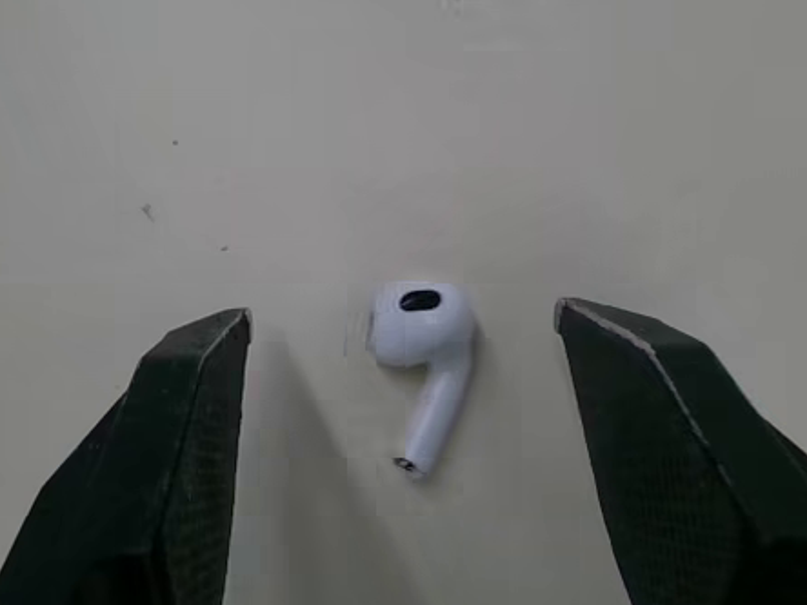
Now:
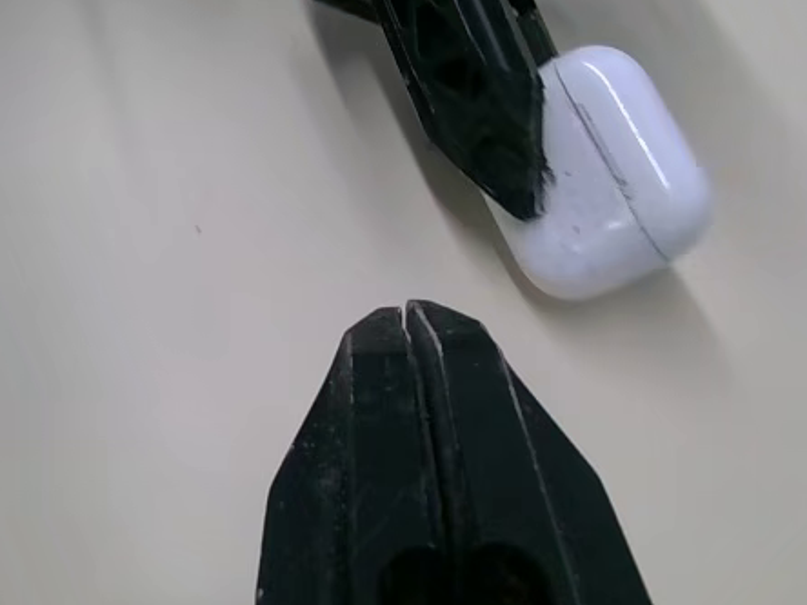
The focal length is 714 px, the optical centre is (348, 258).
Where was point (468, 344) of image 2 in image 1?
on the gripper
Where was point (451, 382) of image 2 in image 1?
on the gripper
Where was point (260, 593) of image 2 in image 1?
on the gripper
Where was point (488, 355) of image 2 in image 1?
on the gripper
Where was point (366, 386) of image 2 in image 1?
on the gripper
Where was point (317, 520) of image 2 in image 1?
on the gripper
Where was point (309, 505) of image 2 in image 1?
on the gripper
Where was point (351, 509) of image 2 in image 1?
on the gripper
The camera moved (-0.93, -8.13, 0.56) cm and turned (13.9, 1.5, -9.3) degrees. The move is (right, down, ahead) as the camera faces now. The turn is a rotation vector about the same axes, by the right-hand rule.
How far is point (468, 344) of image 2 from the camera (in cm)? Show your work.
Same point in image 1: it moves with the camera, so can't triangulate
Depth ≈ 7.8 cm
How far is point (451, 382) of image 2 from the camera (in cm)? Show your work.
Same point in image 1: it moves with the camera, so can't triangulate
Depth ≈ 7.2 cm
